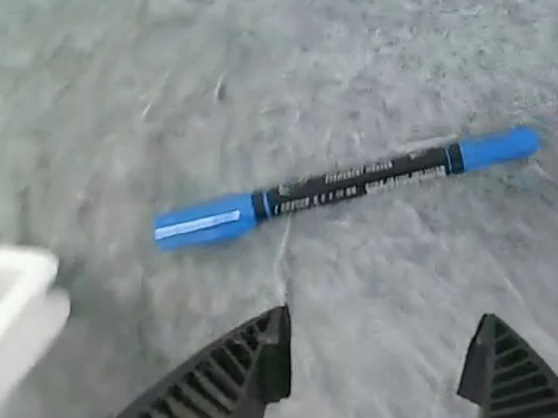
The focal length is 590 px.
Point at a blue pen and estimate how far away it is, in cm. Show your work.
Position in the image: (348, 188)
Edge pixels: (154, 238), (534, 132)
Span in the image = √((534 - 154)² + (238 - 132)²) = 395 px
Real span ≈ 14.7 cm
Depth = focal length · real span / span in the image = 590 · 14.7 / 395 = 22.0 cm
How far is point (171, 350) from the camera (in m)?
0.228
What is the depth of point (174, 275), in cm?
23.2
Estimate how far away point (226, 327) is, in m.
0.225
